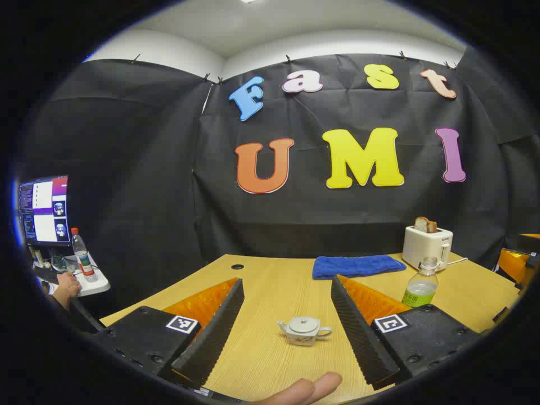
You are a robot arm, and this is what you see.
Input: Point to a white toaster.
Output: (427, 246)
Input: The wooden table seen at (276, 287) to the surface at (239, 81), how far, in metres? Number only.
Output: 1.372
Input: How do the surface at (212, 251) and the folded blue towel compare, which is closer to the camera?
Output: folded blue towel
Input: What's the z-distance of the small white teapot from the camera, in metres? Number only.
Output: 0.225
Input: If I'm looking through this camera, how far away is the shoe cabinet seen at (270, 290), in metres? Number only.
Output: no shoe cabinet in view
